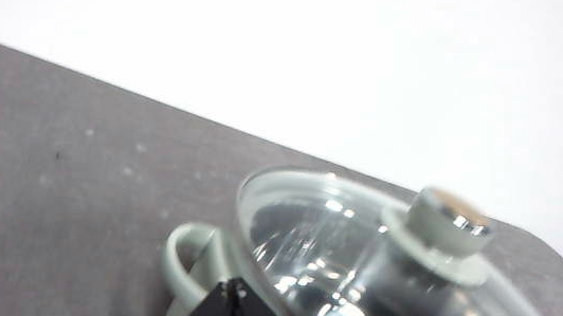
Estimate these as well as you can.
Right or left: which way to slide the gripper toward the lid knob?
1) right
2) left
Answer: 1
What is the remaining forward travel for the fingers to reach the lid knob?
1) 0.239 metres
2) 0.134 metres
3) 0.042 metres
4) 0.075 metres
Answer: 2
